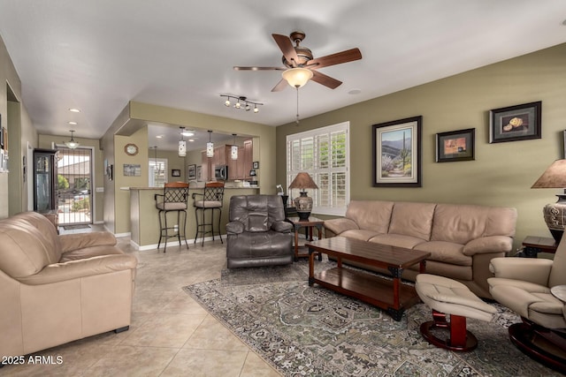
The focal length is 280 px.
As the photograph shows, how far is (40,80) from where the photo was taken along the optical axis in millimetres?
3707

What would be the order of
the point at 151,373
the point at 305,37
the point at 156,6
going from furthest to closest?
1. the point at 305,37
2. the point at 156,6
3. the point at 151,373

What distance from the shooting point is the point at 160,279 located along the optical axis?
11.0ft

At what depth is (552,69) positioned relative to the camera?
2900 mm

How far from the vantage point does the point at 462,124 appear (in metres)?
3.58

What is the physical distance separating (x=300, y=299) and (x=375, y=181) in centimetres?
259

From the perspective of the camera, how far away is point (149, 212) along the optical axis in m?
4.94

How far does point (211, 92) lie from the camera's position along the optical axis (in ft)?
13.5

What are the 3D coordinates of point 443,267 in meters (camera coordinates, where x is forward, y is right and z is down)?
(2.92, 1.70, 0.84)

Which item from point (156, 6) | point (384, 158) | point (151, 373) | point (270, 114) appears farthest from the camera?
point (270, 114)

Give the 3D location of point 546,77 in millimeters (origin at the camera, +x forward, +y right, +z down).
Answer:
(2938, 2806, -1189)

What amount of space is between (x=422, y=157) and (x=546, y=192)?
1402 mm

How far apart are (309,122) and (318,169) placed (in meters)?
1.02

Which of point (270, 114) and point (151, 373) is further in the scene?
point (270, 114)

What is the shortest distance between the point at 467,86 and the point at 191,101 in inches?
158

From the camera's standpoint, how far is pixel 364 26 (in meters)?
2.48

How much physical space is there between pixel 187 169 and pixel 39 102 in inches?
248

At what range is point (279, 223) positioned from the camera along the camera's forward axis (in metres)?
4.02

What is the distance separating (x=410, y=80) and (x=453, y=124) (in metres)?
0.82

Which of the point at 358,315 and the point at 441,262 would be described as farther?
the point at 441,262

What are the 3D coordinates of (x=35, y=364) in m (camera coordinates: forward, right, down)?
(1.78, -1.60, 1.14)

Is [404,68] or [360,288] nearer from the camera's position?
[360,288]

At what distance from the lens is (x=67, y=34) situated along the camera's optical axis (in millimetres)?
2564
